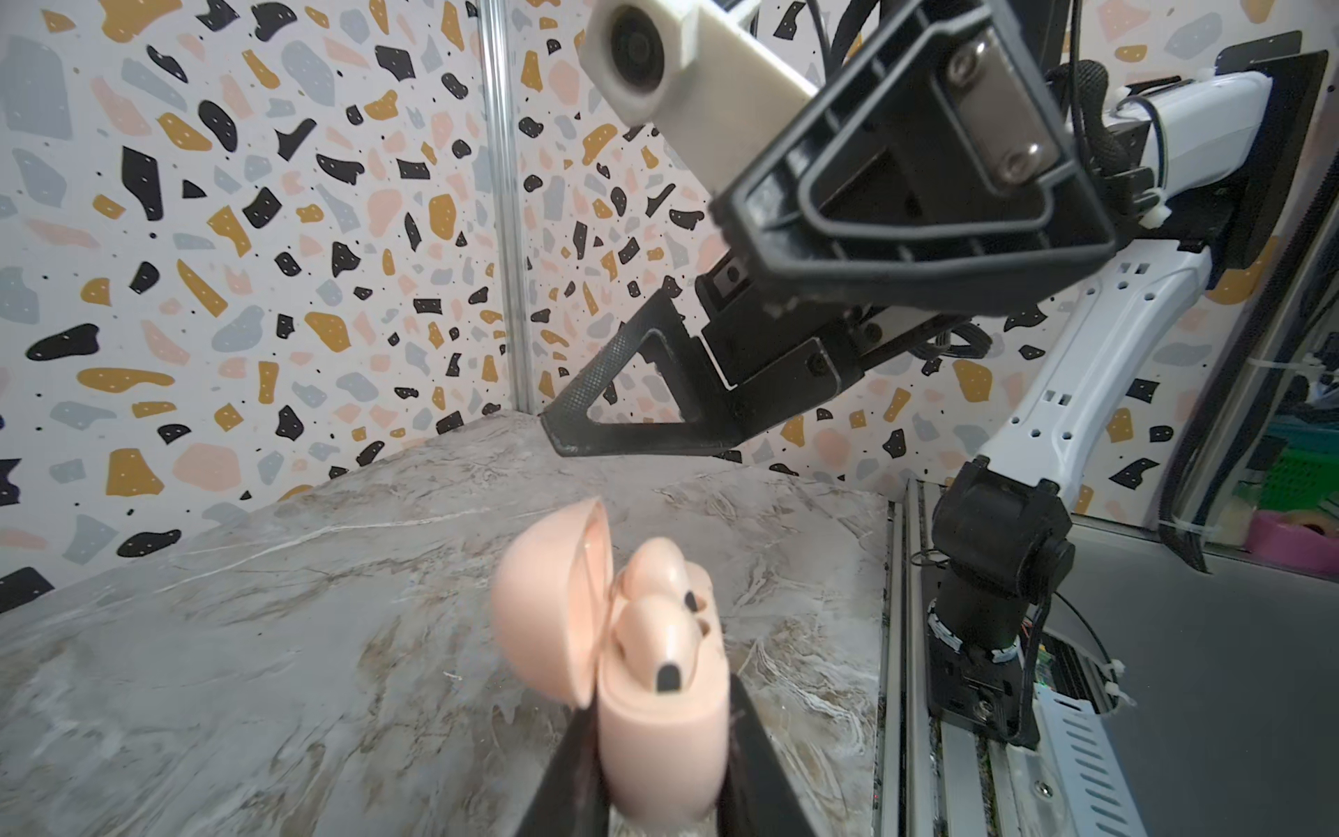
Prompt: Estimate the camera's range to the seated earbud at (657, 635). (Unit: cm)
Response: about 7 cm

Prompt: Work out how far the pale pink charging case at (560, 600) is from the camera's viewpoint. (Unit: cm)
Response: about 7 cm

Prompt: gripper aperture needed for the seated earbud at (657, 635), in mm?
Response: about 12 mm

